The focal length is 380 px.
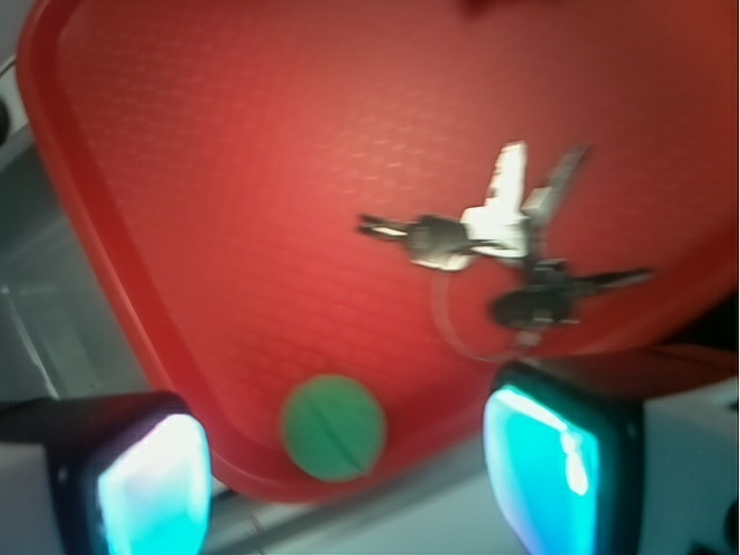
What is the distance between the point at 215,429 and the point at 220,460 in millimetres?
15

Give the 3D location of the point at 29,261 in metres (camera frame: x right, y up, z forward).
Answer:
(-0.180, 0.012, 0.199)

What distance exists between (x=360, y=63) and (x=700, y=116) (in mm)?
167

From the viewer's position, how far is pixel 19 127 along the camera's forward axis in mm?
197

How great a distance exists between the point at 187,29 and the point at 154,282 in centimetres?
13.1

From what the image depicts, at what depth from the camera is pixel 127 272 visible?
18.3 cm

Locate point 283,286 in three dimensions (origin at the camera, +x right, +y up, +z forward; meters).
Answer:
(-0.033, -0.002, 0.185)

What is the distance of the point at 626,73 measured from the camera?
0.167 m

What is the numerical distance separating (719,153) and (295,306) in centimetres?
22.0

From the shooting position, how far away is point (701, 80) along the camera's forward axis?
0.163m

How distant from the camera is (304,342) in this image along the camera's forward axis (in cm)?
18.4

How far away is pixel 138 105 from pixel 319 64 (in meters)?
0.097

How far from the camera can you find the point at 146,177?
0.625 ft

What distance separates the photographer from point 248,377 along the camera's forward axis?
18.7 centimetres

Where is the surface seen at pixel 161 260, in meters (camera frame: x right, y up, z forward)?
(-0.096, 0.011, 0.190)

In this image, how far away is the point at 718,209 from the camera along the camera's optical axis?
0.542ft

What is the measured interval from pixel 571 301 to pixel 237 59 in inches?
7.85

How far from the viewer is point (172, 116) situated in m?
0.188
